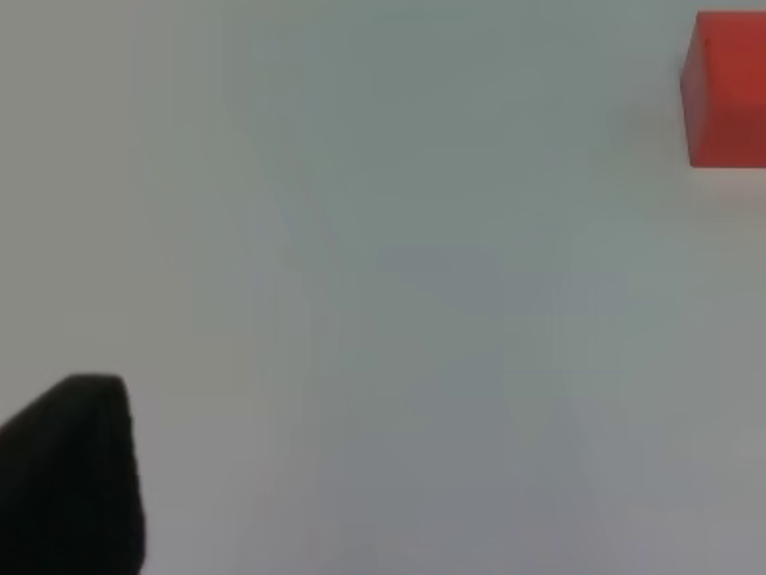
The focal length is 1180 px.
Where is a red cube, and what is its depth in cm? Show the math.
Pixel: (751, 81)
Opposite edges: (755, 12), (755, 167)
Span in the image = 167 - 12 = 155 px
Physical span ~ 5.4 cm
Distance = focal length * physical span / span in the image = 1180 * 5.4 / 155 = 41.1 cm
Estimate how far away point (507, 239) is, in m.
0.39
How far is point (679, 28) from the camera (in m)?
0.45
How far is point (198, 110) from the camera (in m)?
0.42
